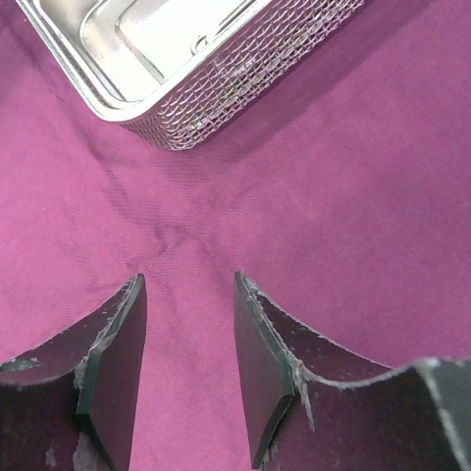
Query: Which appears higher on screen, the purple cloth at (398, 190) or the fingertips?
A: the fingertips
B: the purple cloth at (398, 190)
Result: B: the purple cloth at (398, 190)
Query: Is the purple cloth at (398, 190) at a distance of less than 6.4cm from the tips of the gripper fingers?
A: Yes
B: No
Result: B: No
